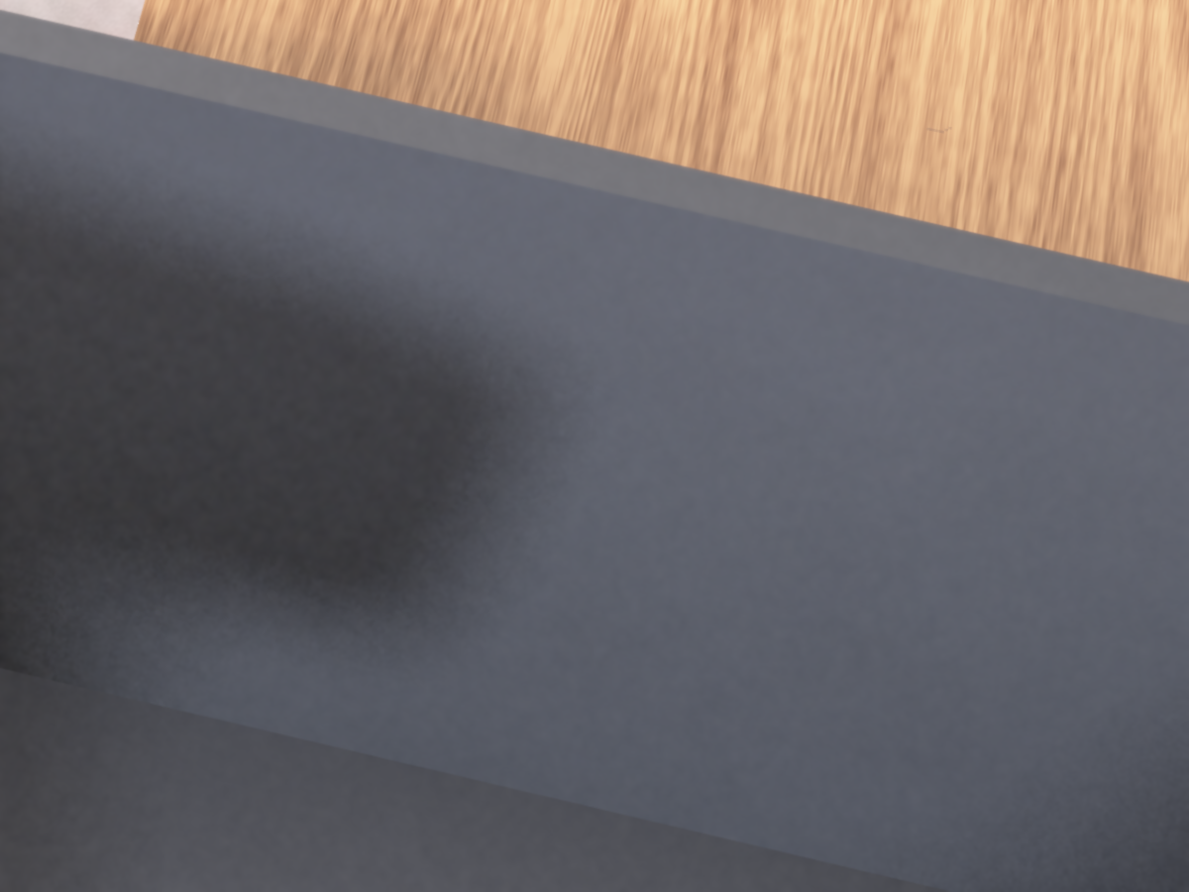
Compute the depth of pixel (507, 855) in camera coordinates.
a. 437 mm
b. 699 mm
b. 699 mm
Could you work out the distance between pixel (54, 879) and pixel (1143, 844)?
a. 49 mm
b. 192 mm
c. 77 mm
d. 122 mm
b. 192 mm
What's the camera's distance to pixel (54, 879)?
a. 995 mm
b. 686 mm
c. 1443 mm
d. 473 mm
b. 686 mm
Work out how far pixel (1158, 881) is from the camera's viewpoint.
a. 444 mm
b. 689 mm
b. 689 mm
Quick one: depth of pixel (434, 185)?
a. 582 mm
b. 289 mm
a. 582 mm
which is deeper pixel (1143, 844) or pixel (857, 343)
a. pixel (857, 343)
b. pixel (1143, 844)
b. pixel (1143, 844)
From this vantage point, how far off is pixel (1131, 614)?
a. 630 mm
b. 331 mm
a. 630 mm
